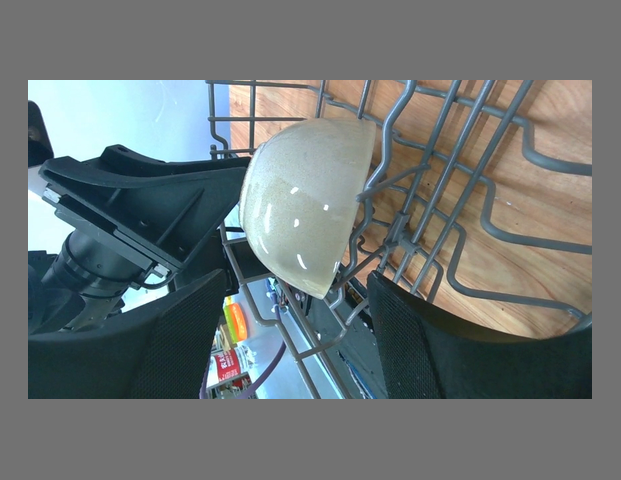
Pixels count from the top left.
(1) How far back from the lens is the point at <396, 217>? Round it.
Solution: 19 cm.
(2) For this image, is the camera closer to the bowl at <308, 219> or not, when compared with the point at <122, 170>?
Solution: Yes
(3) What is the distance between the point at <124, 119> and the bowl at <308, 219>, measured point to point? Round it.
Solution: Around 52 cm.
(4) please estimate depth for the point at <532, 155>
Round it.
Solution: 12 cm.
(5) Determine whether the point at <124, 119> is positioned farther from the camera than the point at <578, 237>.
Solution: Yes
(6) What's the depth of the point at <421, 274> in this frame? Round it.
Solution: I'd estimate 19 cm.
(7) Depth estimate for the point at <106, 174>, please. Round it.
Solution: Looks like 18 cm.
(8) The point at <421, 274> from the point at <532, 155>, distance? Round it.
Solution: About 9 cm.
